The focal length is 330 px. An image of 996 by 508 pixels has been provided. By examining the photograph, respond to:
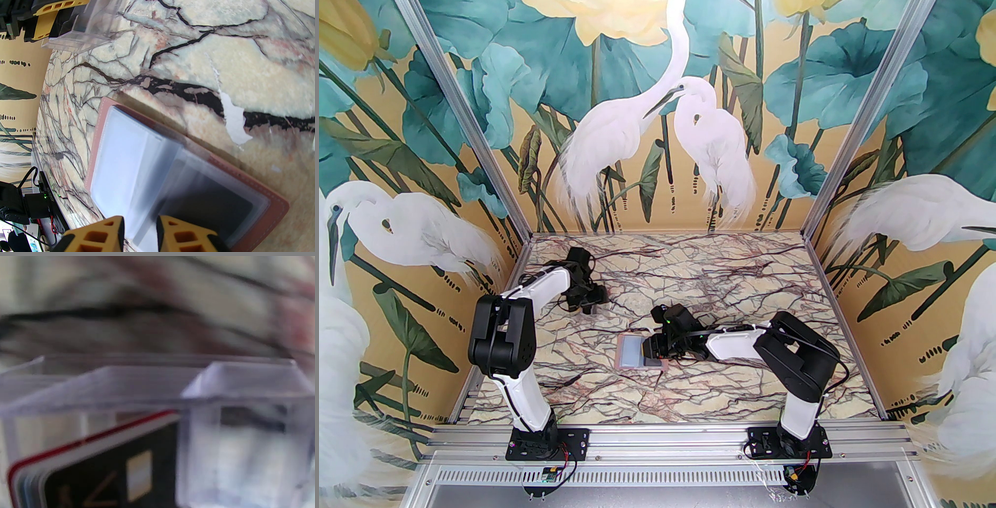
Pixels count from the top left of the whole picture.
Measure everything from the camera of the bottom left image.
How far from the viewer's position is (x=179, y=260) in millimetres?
105

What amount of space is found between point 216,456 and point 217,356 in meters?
0.037

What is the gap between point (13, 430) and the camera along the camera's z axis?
111 millimetres

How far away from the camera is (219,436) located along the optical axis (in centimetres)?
11.7

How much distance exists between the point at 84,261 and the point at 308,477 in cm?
12.2

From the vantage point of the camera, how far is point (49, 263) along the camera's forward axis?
102mm

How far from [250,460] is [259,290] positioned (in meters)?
0.064

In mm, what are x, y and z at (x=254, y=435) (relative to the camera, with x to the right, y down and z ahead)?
(36, 20, 118)

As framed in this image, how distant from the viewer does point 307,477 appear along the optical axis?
0.405 ft

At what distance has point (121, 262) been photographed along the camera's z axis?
104 mm

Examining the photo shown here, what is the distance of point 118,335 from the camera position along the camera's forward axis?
109 mm

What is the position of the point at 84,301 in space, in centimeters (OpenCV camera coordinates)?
(-2.5, -2.7, 10.6)

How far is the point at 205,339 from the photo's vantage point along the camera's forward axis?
11.1cm

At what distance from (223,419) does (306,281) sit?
0.199 ft
